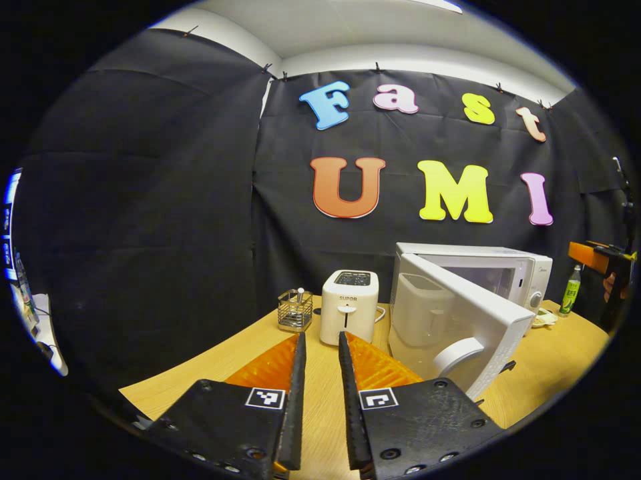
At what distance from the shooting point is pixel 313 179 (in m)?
0.85

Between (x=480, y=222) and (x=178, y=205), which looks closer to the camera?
(x=178, y=205)

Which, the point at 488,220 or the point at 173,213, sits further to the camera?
the point at 488,220

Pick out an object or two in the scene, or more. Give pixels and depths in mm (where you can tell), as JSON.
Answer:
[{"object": "microwave", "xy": [505, 263], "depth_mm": 330}, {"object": "small dish", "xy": [543, 319]}, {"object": "wire basket", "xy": [295, 310]}, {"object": "white toaster", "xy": [349, 307], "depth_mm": 392}]

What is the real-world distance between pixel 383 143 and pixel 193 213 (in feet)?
2.71

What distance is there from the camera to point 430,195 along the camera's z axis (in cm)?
75.8

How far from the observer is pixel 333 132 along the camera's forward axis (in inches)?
33.54

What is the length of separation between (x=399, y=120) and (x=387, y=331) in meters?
0.96

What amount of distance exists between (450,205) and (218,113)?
1.04 meters

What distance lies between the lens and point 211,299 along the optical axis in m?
0.72

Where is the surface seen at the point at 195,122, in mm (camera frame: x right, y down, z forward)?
(-485, -512, 594)

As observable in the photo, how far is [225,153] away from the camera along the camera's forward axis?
2.408 ft

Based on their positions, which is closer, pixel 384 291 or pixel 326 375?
pixel 326 375

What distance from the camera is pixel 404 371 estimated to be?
8.1cm

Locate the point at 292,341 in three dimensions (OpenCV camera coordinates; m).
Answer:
(-0.019, 0.076, 0.125)

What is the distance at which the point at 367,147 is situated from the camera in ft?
2.70

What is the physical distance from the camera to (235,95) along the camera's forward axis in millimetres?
700

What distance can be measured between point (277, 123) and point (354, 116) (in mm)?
366
